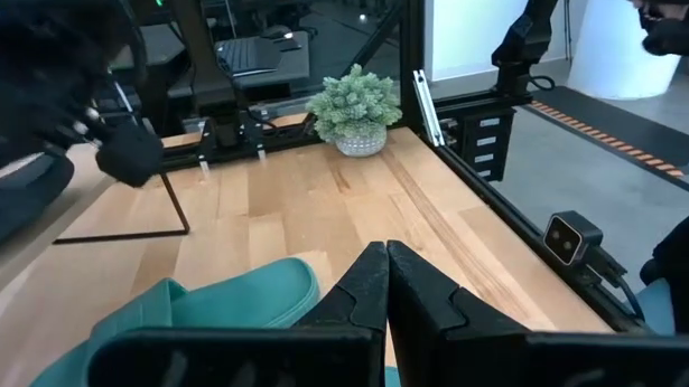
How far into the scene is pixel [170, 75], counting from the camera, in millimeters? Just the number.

936

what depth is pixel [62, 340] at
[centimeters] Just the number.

39.0

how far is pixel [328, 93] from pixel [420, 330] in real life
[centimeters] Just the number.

57.9

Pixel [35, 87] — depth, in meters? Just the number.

0.205

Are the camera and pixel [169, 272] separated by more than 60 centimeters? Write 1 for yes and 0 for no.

0

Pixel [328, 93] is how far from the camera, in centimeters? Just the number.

61.1

